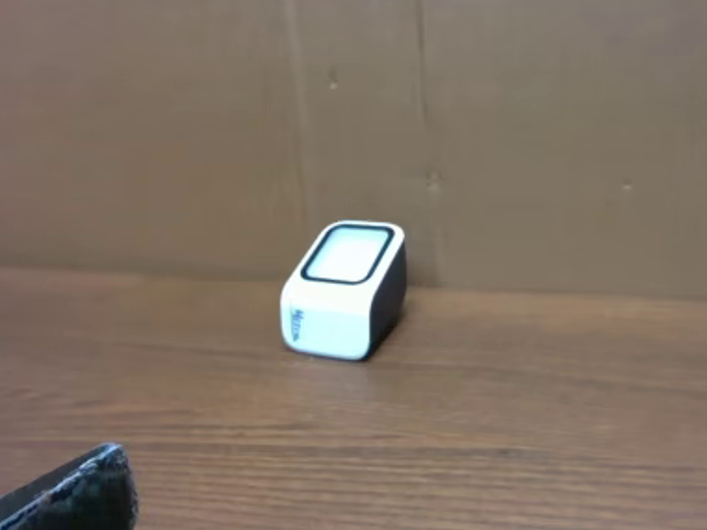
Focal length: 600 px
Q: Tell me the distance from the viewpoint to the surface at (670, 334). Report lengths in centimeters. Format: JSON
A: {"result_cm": 51.0}
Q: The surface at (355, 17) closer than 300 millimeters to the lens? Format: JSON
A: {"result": false}
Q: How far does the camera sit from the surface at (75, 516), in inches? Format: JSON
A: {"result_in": 3.4}
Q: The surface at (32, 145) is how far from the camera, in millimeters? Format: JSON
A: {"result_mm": 820}
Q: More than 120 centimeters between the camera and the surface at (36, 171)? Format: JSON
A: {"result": false}
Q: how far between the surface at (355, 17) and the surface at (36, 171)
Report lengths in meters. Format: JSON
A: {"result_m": 0.494}
